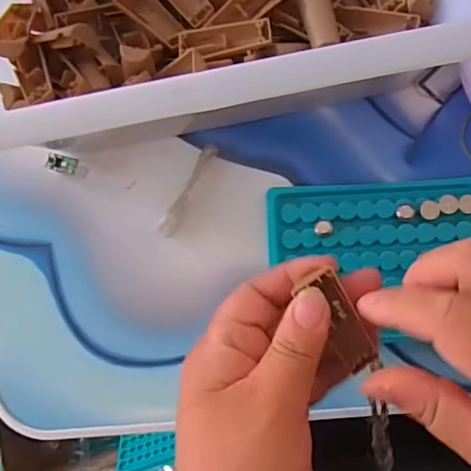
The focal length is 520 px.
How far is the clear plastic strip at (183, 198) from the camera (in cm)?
32.7
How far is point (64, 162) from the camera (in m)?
0.323
